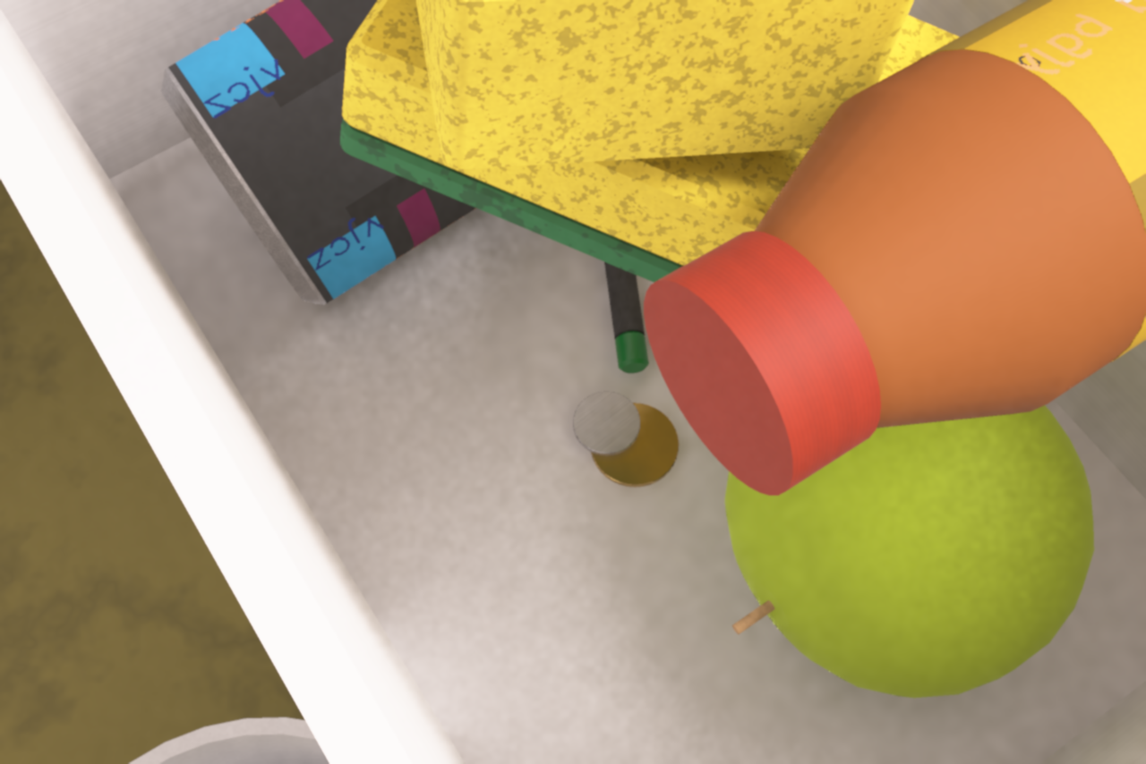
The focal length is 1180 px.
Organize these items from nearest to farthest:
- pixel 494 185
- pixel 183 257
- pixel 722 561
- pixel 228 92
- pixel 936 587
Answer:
pixel 494 185, pixel 936 587, pixel 228 92, pixel 722 561, pixel 183 257

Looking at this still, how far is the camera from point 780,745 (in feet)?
0.97

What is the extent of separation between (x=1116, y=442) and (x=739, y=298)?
0.23 metres

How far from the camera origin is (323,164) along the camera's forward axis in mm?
290

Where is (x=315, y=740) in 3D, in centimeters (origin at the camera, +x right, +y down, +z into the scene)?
(-4.8, 6.7, 22.1)

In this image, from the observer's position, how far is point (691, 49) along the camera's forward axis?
153 mm

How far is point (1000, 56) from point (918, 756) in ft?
0.67

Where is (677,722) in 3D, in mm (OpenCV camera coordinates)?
(26, 86, 298)

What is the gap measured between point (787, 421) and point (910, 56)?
0.10 meters

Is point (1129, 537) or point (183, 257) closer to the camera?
point (1129, 537)

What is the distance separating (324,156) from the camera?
29.0cm

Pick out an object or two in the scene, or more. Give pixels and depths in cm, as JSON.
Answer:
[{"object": "coin", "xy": [606, 423], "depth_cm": 32.8}]

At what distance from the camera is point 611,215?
0.611 ft

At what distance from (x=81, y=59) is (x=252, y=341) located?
0.09 meters

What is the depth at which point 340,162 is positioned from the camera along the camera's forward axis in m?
0.29

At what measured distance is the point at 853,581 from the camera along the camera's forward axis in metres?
0.24

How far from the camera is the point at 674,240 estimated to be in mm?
186

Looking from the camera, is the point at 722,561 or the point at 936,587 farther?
the point at 722,561
